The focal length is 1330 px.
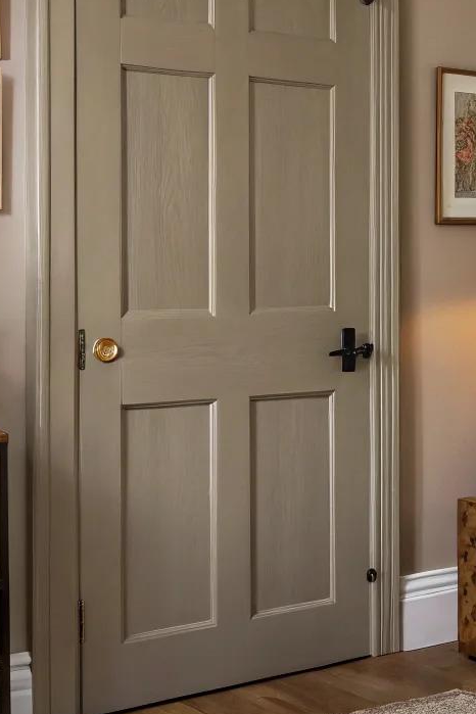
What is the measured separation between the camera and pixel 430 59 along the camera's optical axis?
4.27 meters

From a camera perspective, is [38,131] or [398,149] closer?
[38,131]

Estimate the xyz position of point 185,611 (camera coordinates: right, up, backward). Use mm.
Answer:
(-147, -721, -3829)

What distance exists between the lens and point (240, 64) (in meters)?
3.84

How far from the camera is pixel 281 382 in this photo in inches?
157

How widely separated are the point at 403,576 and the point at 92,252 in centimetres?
151

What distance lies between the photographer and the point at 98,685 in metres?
3.68

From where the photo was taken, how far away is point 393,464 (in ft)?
13.8

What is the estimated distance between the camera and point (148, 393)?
3740 mm

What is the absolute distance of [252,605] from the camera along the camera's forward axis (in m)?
3.96

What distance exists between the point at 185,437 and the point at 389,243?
3.03 feet

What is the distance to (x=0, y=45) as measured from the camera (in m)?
3.48

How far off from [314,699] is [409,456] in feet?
2.90

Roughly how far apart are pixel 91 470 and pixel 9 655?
1.80 feet

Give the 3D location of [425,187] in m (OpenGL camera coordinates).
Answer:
(0.61, 0.55, -4.29)

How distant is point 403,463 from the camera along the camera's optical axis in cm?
429

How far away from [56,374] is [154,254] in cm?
45

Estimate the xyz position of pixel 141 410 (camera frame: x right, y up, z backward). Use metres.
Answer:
(-0.27, -0.15, -3.74)

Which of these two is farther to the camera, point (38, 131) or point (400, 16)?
point (400, 16)

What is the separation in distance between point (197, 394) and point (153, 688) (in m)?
0.83
